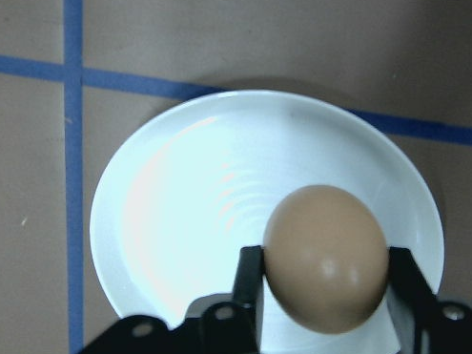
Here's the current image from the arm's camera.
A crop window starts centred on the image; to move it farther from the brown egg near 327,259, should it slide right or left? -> left
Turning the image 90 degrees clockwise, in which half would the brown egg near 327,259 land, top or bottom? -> bottom
